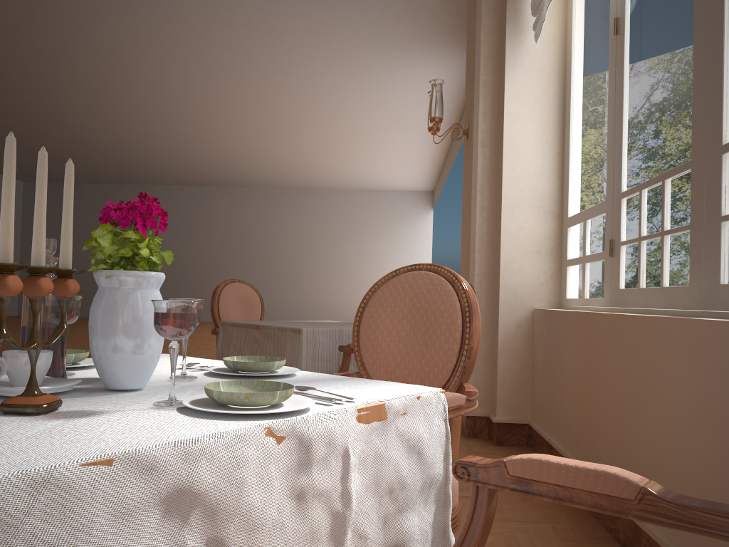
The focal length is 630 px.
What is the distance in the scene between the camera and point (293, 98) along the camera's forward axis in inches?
399

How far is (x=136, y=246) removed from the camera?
981mm

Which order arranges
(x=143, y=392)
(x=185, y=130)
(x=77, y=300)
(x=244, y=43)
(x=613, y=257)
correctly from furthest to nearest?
(x=185, y=130)
(x=244, y=43)
(x=613, y=257)
(x=77, y=300)
(x=143, y=392)

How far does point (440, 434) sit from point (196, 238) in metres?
18.3

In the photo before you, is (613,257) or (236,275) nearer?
(613,257)

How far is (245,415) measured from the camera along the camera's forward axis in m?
0.78

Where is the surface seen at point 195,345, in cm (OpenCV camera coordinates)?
(-271, 102, 1011)

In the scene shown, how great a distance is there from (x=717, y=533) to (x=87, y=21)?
841 centimetres

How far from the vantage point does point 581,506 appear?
79cm

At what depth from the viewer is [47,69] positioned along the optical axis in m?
9.15

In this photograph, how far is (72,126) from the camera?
484 inches

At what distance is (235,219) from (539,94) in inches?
615

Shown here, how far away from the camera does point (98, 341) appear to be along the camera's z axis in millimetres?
905

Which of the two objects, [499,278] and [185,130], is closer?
[499,278]

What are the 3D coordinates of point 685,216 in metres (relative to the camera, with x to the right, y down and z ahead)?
(1.08, -0.22, 2.12)

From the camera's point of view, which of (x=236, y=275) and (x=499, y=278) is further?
(x=236, y=275)

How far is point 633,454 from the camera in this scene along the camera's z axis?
2.10 metres

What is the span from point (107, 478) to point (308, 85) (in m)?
9.48

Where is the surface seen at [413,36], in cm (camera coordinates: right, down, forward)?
(59, -295, 762)

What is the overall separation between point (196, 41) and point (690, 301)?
24.3 feet

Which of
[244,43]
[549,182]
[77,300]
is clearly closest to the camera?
[77,300]

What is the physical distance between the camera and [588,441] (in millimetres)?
2577

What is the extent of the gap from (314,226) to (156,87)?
890 centimetres
